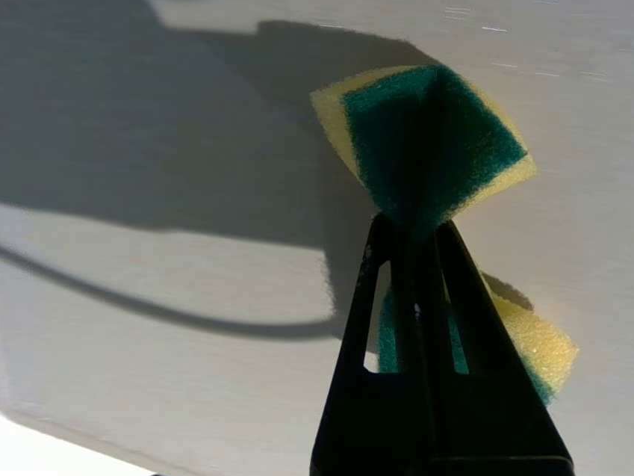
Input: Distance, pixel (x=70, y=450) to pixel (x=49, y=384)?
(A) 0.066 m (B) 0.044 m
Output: (A) 0.066 m
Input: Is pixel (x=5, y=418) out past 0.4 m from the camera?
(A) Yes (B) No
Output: (B) No
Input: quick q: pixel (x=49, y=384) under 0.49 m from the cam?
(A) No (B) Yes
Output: (B) Yes
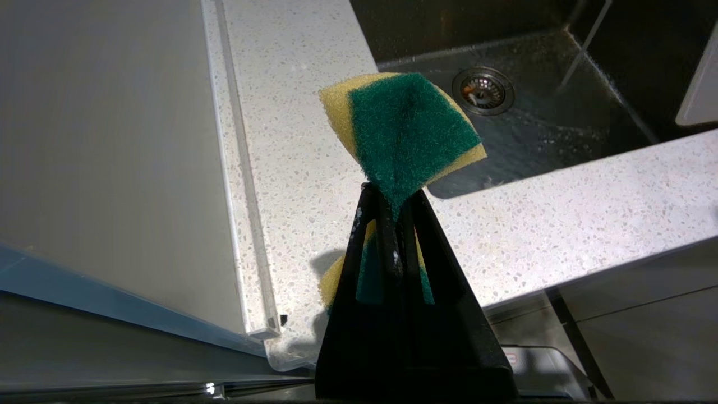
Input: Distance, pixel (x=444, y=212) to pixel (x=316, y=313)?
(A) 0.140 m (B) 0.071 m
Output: (A) 0.140 m
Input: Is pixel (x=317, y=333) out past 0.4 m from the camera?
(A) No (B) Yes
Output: (A) No
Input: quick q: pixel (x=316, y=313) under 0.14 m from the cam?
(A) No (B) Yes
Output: (A) No
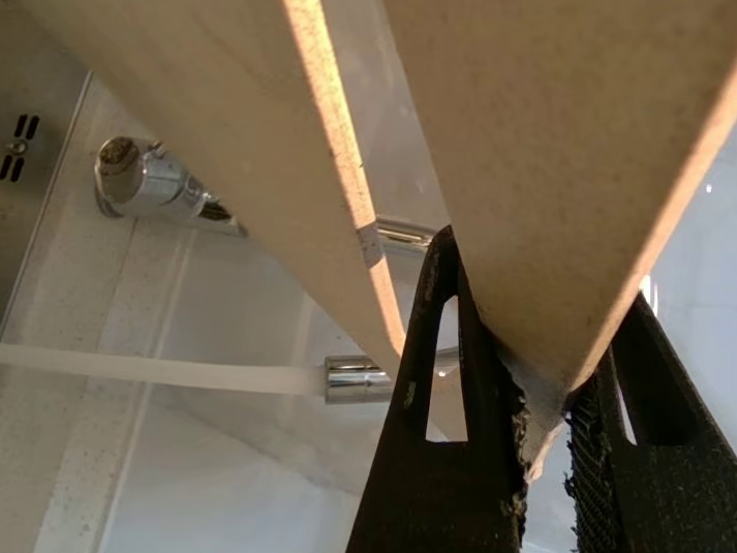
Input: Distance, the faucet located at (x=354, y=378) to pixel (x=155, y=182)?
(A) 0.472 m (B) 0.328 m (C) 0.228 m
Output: (C) 0.228 m
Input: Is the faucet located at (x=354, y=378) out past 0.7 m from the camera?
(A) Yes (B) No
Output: (B) No
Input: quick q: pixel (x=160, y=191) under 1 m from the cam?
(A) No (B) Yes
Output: (B) Yes
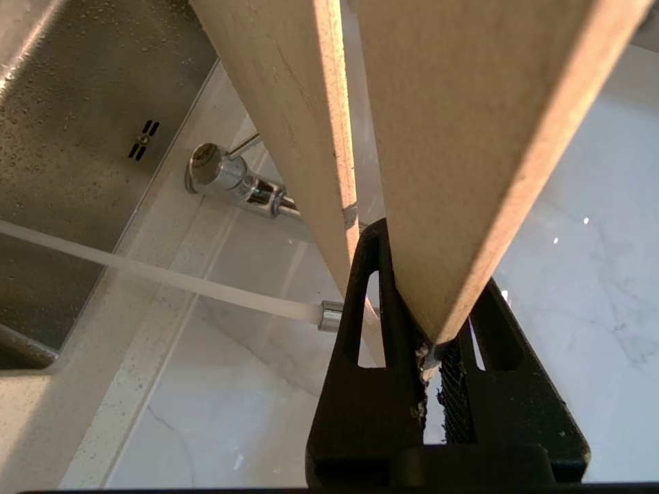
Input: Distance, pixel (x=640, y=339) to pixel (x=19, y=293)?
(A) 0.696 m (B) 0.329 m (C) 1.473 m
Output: (A) 0.696 m
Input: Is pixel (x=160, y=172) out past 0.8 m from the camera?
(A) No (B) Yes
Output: (A) No
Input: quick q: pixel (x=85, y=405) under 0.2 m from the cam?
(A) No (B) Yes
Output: (A) No
